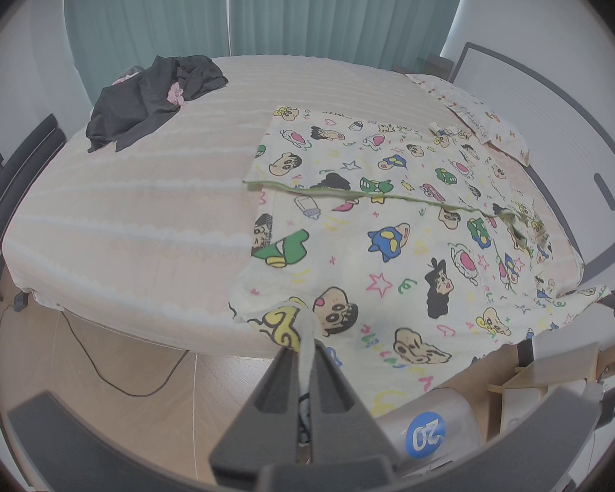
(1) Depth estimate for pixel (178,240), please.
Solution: 16.8 cm
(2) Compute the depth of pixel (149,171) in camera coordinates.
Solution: 21.5 cm
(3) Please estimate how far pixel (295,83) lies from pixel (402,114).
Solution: 32.7 cm
